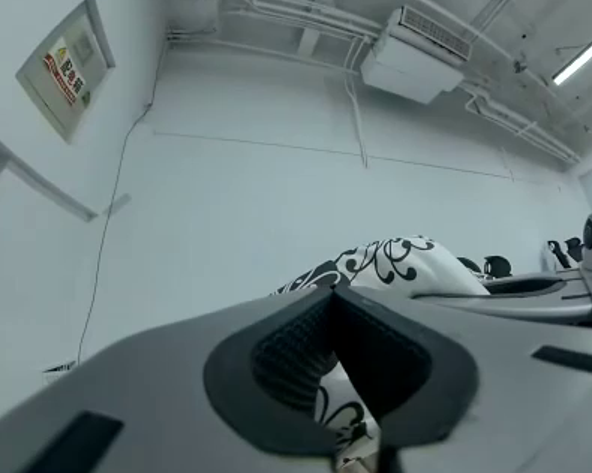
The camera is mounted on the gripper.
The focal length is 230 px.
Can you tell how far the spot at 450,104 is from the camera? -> It's roughly 212 cm from the lens.
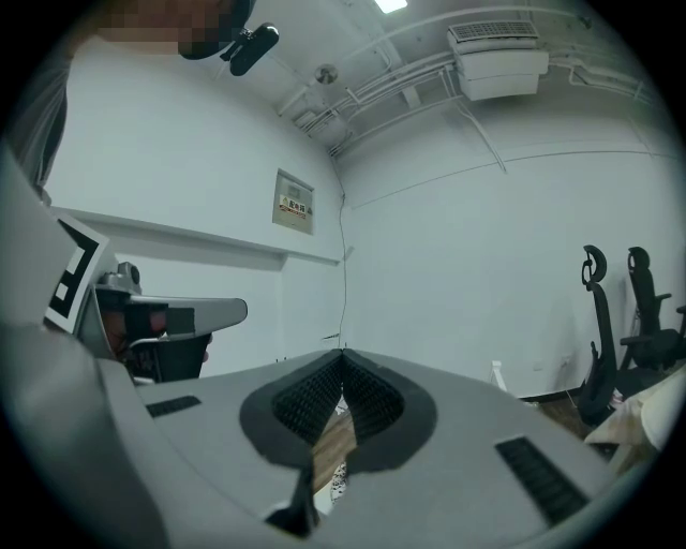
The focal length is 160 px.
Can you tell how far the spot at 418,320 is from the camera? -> It's roughly 126 cm from the lens.
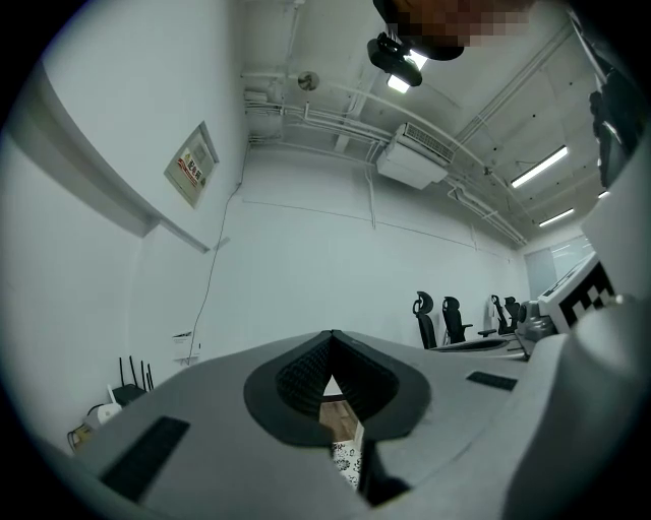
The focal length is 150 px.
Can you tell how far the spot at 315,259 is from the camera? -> It's roughly 151 cm from the lens.
